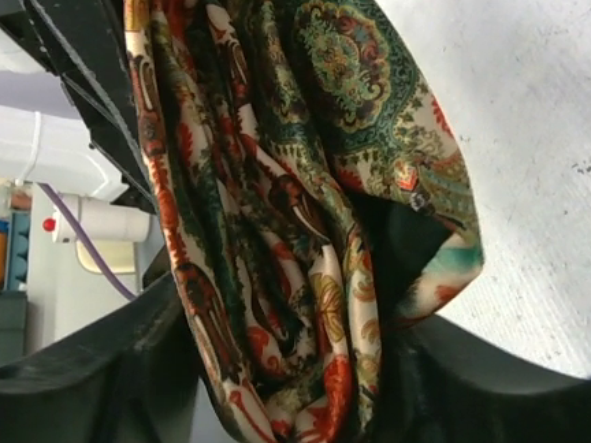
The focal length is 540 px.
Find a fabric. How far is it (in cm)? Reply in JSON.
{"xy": [287, 105], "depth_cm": 10.1}
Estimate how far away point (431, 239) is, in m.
0.09
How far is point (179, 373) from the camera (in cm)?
11.2
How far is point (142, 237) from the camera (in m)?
0.95
